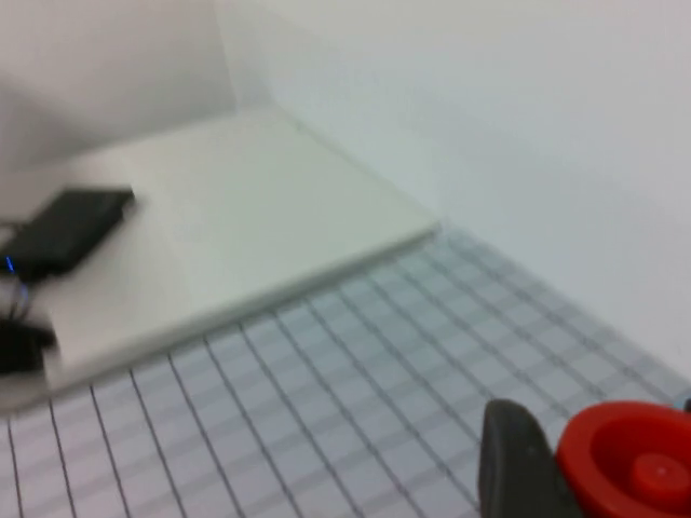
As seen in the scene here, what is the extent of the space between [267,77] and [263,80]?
0.90 inches

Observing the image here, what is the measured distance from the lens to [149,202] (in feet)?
3.31

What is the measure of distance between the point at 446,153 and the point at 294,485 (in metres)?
0.43

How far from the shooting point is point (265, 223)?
36.10 inches

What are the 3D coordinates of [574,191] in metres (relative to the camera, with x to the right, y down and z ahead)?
(0.223, -0.071, 0.618)

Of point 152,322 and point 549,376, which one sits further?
point 152,322

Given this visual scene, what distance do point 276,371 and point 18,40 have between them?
2.693 feet

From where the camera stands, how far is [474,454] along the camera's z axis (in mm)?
555

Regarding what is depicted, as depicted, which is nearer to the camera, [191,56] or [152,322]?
[152,322]

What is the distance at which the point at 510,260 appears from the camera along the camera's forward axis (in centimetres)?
76.3

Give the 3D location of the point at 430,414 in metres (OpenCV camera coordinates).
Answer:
(0.085, 0.135, 0.596)

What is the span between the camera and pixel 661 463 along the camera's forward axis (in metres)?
0.11

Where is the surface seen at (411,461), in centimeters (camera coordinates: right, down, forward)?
(6.3, 16.5, 55.7)

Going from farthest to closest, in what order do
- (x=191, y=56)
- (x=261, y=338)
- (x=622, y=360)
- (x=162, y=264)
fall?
(x=191, y=56), (x=162, y=264), (x=261, y=338), (x=622, y=360)

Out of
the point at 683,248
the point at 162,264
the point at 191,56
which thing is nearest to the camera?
the point at 683,248

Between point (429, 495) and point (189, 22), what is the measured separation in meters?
1.03

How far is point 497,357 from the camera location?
25.48 inches

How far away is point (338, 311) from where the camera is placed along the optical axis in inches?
28.95

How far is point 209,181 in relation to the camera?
1045 mm

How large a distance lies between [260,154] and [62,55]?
404mm

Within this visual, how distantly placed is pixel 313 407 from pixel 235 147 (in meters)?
0.65

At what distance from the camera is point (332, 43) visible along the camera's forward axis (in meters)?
0.94

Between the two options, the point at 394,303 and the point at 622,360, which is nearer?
the point at 622,360
